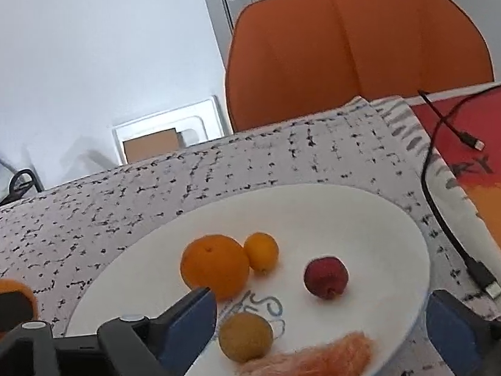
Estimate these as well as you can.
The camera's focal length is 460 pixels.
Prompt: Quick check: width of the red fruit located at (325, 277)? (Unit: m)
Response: ~0.025 metres.

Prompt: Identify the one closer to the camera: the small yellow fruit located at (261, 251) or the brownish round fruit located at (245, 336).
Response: The brownish round fruit.

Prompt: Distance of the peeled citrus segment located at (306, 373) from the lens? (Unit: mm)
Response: ~178 millimetres.

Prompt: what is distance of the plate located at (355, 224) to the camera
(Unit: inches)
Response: ~10.8 inches.

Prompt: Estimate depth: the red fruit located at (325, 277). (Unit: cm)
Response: ~24.3 centimetres.

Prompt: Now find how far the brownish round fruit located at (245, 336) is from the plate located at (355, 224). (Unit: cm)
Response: ~9.9 centimetres.

